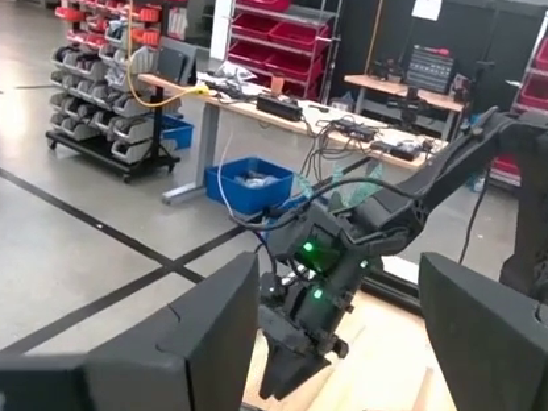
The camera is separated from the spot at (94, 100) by 310cm.
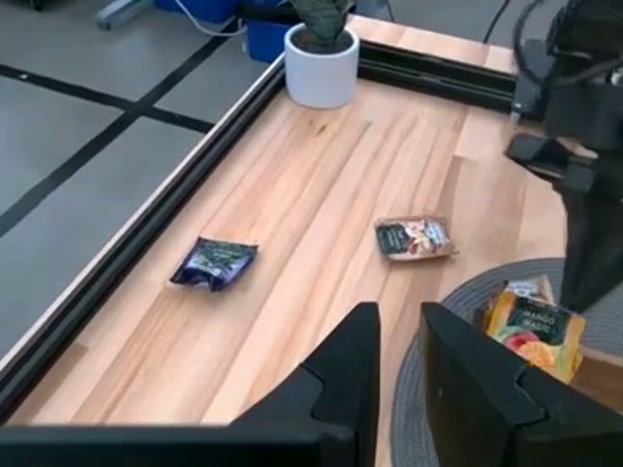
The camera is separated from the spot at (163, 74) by 232cm.
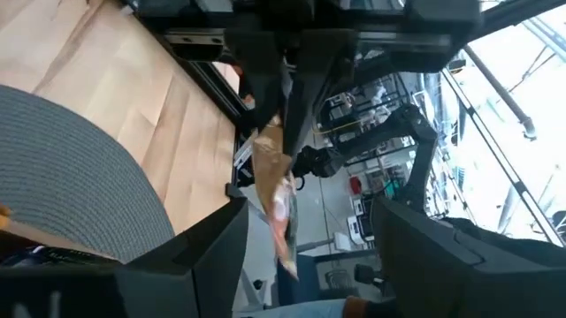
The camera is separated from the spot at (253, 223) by 219cm.
